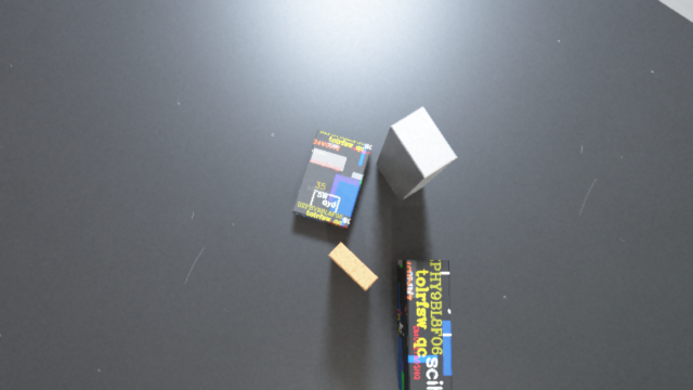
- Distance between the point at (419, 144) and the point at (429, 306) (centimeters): 11 cm
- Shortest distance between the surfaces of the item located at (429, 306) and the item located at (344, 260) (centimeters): 2 cm
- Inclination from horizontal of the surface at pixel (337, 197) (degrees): 0°
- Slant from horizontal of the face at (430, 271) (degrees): 0°
